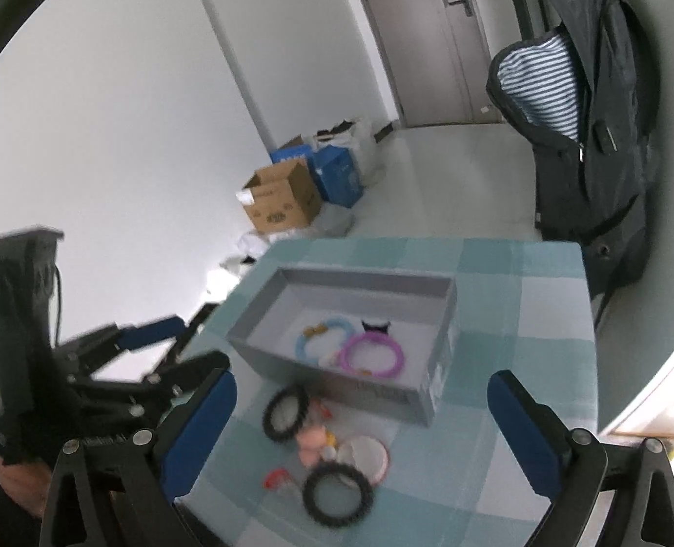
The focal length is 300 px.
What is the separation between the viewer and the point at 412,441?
0.185m

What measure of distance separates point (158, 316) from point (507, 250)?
111.4 centimetres

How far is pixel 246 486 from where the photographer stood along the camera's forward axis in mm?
194

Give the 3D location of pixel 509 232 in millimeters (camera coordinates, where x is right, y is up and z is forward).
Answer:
(603, 151, 929)

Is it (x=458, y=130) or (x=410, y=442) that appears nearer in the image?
(x=410, y=442)

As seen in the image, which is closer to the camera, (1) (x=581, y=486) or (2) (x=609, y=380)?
(1) (x=581, y=486)

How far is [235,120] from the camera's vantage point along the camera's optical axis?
113.0 centimetres

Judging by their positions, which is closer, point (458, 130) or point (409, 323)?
point (409, 323)

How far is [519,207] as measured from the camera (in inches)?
39.91

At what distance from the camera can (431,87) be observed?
1.941 meters

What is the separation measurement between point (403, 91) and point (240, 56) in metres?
1.475

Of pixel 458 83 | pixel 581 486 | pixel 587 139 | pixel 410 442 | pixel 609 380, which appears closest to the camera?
pixel 581 486

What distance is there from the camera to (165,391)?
126 mm

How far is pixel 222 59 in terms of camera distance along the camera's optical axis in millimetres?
987

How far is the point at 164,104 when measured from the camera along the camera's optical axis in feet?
2.810

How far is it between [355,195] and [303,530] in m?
1.412

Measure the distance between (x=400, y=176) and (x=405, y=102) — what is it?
1079mm

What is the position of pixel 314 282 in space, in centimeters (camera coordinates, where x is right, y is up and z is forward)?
(-2.3, -0.9, 29.7)

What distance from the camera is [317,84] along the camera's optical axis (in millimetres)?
1537

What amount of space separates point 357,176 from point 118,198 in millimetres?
1076

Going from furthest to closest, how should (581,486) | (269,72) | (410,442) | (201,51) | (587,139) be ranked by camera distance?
(269,72) > (201,51) > (587,139) > (410,442) > (581,486)

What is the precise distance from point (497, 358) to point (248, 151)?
128.3 centimetres

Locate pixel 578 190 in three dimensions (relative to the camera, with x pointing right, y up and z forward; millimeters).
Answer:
(295, 107, 275)
